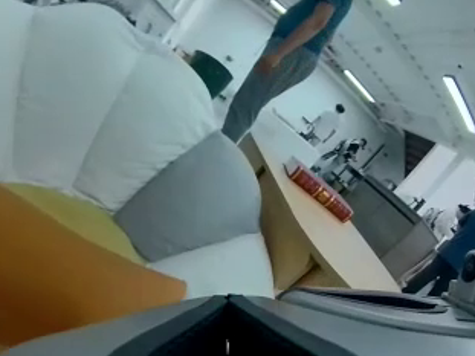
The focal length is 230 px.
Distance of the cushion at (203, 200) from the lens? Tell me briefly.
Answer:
Its depth is about 475 millimeters.
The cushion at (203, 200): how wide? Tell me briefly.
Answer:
Around 192 millimeters across.
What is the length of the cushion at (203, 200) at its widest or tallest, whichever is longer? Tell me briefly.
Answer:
Somewhere around 308 millimeters.
